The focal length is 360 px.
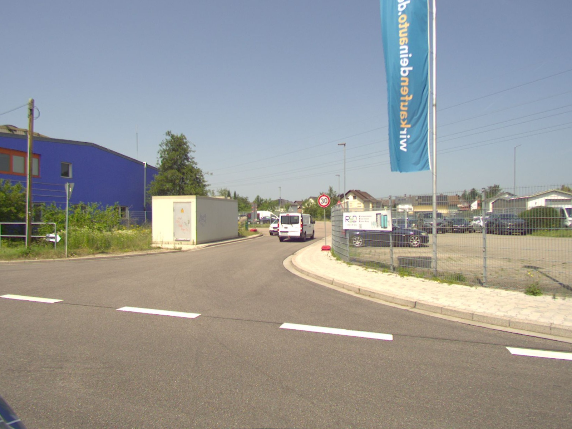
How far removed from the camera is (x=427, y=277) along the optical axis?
29.6ft

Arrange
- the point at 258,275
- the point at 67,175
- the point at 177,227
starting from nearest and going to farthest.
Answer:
the point at 258,275, the point at 177,227, the point at 67,175

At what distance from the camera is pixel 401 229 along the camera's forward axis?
972 centimetres

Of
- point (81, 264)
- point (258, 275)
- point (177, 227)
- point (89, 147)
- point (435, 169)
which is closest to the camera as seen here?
point (435, 169)

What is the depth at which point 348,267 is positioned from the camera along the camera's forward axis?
38.0ft

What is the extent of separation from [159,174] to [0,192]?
1886cm

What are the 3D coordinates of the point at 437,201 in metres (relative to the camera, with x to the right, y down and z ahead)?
(3.77, -0.32, 9.11)

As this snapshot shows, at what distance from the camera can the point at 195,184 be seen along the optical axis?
36.1 meters

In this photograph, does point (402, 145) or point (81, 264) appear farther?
point (81, 264)

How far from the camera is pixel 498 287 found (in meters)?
7.91

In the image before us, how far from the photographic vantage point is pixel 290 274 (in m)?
11.2

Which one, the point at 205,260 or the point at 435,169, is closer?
the point at 435,169

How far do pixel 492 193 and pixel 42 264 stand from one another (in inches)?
596

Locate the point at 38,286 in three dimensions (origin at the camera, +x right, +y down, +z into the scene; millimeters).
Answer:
(-6120, 1722, 8519)

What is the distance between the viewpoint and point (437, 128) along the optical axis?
9.20m

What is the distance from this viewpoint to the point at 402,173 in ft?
30.2

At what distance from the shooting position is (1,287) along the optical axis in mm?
8251

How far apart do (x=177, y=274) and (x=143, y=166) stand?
28467 mm

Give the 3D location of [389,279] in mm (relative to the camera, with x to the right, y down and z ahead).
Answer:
(2633, 1621, 9304)

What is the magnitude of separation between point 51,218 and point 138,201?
13.2 meters

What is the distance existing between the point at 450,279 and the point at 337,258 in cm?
541

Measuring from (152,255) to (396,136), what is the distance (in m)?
13.1
